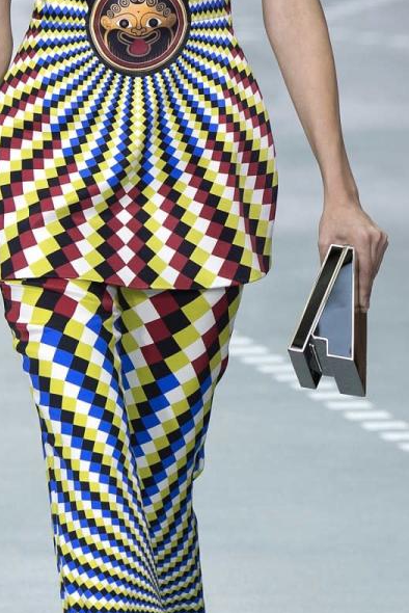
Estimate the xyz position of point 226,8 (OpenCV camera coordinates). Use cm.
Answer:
(2, -27, 496)

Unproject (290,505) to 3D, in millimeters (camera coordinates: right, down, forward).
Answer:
(123, 285, 7795)

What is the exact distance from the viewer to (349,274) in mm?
4803

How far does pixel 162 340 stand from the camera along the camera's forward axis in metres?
4.94

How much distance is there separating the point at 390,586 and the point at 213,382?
2.04m

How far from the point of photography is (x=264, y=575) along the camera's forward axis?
281 inches

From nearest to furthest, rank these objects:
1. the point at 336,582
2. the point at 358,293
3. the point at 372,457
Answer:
1. the point at 358,293
2. the point at 336,582
3. the point at 372,457

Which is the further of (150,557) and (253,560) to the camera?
(253,560)

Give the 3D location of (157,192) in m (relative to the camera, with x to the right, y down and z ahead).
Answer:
(-0.04, -0.10, 4.83)

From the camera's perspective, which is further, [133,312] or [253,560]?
[253,560]

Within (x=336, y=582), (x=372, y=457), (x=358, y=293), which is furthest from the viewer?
(x=372, y=457)

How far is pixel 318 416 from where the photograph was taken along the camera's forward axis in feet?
29.2

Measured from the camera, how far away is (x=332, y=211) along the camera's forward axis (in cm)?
482

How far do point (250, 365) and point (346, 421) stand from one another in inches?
31.1

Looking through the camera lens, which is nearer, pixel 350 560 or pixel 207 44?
pixel 207 44

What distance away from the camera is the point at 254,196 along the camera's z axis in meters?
4.93

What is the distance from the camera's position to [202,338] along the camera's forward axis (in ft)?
16.3

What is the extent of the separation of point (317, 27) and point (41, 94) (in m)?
0.27

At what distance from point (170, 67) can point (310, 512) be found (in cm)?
294

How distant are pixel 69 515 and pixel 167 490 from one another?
201 millimetres

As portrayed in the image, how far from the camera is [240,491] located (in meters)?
7.94

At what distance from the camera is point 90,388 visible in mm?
4832

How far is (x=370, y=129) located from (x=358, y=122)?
0.75ft
